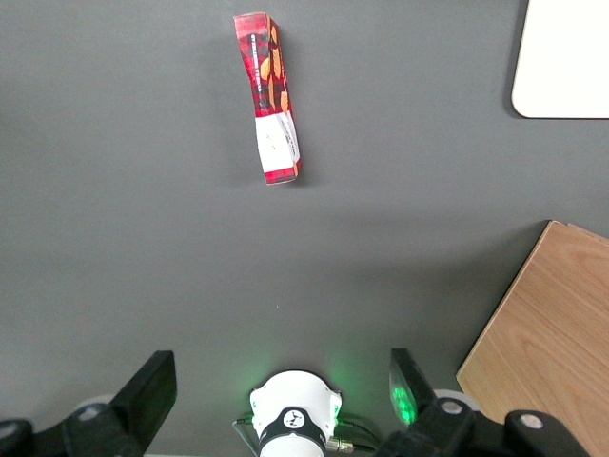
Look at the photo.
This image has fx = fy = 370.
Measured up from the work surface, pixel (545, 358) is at 16.1 centimeters.
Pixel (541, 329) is 12.2 centimeters above the work surface.
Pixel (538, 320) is 10.8 centimeters above the work surface.
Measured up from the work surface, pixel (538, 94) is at 0.0 centimeters.
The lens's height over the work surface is 60.4 centimeters.
